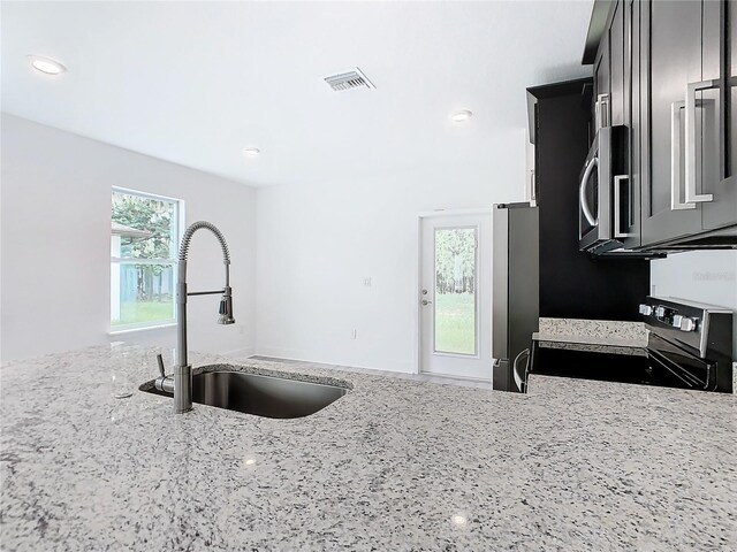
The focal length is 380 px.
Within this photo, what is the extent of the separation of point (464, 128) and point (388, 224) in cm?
166

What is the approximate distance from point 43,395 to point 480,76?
8.86 feet

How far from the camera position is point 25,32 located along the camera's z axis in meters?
2.00

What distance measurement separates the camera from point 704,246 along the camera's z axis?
3.30ft

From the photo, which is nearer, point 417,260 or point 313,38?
point 313,38

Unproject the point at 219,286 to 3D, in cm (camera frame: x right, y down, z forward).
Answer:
(-198, 15, 501)

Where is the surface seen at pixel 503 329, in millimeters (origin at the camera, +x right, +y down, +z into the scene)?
(832, 329, 2316)

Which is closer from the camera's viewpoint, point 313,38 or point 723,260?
point 723,260

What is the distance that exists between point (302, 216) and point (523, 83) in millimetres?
3449

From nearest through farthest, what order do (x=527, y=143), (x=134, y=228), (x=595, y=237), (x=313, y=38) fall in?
(x=595, y=237), (x=313, y=38), (x=527, y=143), (x=134, y=228)

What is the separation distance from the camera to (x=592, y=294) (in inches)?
86.2

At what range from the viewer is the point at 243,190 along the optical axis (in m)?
5.42

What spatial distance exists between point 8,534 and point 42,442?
34cm

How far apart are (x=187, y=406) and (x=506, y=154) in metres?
3.93

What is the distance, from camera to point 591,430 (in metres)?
0.83

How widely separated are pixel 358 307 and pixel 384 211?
129 cm

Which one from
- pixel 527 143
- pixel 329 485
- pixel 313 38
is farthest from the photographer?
pixel 527 143

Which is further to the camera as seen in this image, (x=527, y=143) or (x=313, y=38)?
(x=527, y=143)

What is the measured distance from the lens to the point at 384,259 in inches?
187

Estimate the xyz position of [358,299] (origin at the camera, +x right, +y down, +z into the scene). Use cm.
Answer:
(-13, 31, 492)

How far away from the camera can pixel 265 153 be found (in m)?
4.02

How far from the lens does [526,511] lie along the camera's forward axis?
0.54 meters

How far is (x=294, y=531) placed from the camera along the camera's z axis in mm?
503
